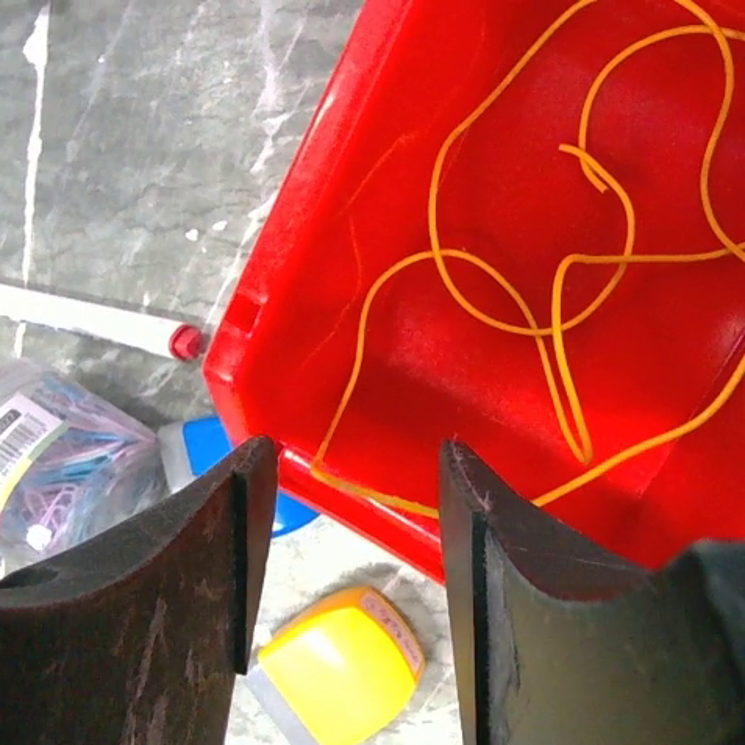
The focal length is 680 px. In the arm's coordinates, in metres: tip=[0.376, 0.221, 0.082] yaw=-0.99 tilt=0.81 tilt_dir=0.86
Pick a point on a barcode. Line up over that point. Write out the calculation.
Barcode: pixel (22, 438)
Going straight down, the gripper lands at: (426, 409)
Error right in the image ≈ -0.113 m
Error up in the image ≈ -0.007 m
Image right, in the arm's axes = (cos(yaw), sin(yaw)) = (cos(-0.99), sin(-0.99)) = (0.549, -0.836)
Image up, in the arm's axes = (-sin(yaw), cos(yaw)) = (0.836, 0.549)
Move = error right * image right + error up * image up = -0.113 * (0.549, -0.836) + (-0.007) * (0.836, 0.549) = (-0.068, 0.091) m
New position = tip + move = (0.376, 0.221) + (-0.068, 0.091) = (0.308, 0.312) m
Distance to move = sqrt((-0.068)^2 + 0.091^2) = 0.114 m
Lined up to begin with (within 0.02 m)? 0.114 >= 0.02, so no
